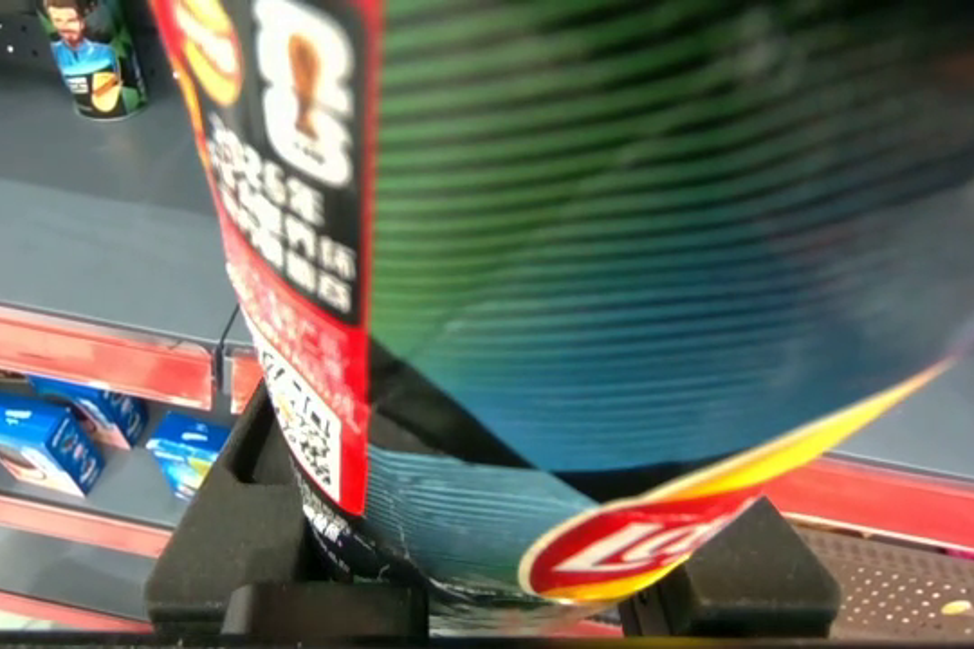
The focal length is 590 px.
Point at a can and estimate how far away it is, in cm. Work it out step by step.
Position in the image: (91, 44)
Edges: (58, 66), (132, 43)
Apparent span = sqrt((132 - 58)^2 + (66 - 43)^2) = 77 px
Actual span ≈ 6.4 cm
Distance from the camera = focal length * actual span / apparent span = 590 * 6.4 / 77 = 49.0 cm
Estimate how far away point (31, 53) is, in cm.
57.1
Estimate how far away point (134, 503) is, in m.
0.690
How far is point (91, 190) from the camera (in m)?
0.468
